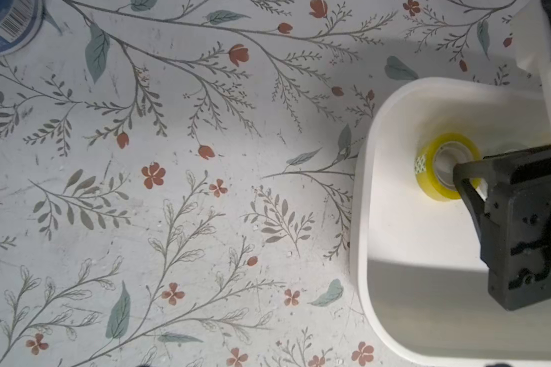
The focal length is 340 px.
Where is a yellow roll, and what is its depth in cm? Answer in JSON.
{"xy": [450, 149], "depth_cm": 26.2}
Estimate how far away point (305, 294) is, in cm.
25.2
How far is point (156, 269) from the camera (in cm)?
23.5
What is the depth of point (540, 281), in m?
0.174
